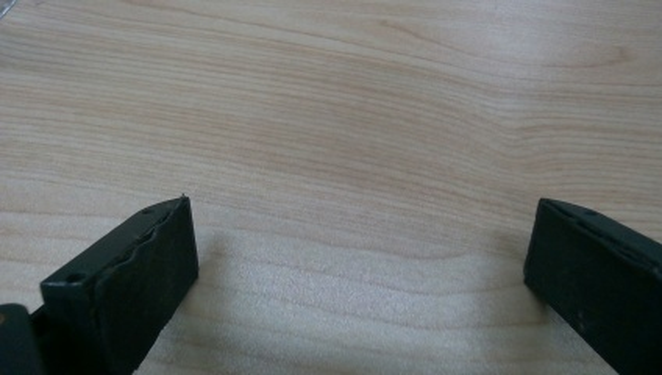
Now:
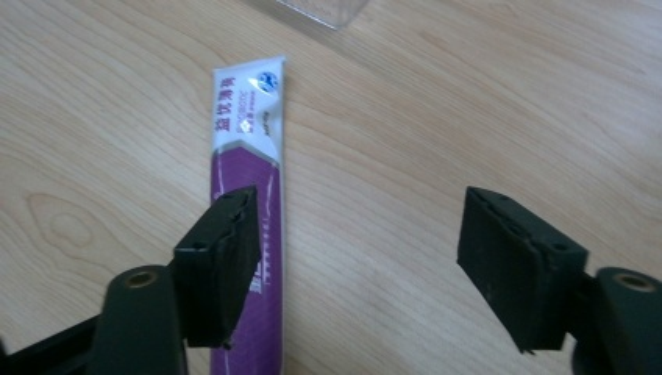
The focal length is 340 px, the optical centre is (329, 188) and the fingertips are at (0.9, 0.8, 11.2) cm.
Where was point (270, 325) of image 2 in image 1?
out of view
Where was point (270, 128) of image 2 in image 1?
out of view
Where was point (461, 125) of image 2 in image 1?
[198, 102]
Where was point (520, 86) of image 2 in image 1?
[282, 18]
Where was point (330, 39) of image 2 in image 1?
out of view
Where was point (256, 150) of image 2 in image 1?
out of view
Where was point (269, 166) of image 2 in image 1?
out of view
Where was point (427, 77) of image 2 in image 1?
[136, 52]
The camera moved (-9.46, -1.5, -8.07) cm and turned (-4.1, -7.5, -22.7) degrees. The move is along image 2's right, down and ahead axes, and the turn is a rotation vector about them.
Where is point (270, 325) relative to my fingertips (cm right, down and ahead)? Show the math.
Match in image 1: out of view, so can't triangulate
Depth by eye ≈ 14.3 cm
Right of the camera = (x - centre x) · depth / focal length = (270 - 329) · 14.3 / 340 = -2.5 cm
Down from the camera = (y - centre y) · depth / focal length = (325 - 188) · 14.3 / 340 = 5.8 cm
From the fingertips = (right, down, depth) - fingertips = (-2.5, 5.8, 14.3) - (0.9, 0.8, 11.2) = (-3.4, 5.0, 3.1) cm
Would the fingertips close on that exact spot? no
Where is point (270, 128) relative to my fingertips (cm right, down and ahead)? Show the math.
Match in image 1: out of view, so can't triangulate
Depth by eye ≈ 18.5 cm
Right of the camera = (x - centre x) · depth / focal length = (270 - 329) · 18.5 / 340 = -3.2 cm
Down from the camera = (y - centre y) · depth / focal length = (128 - 188) · 18.5 / 340 = -3.3 cm
From the fingertips = (right, down, depth) - fingertips = (-3.2, -3.3, 18.5) - (0.9, 0.8, 11.2) = (-4.1, -4.1, 7.3) cm
Would the fingertips close on that exact spot? no
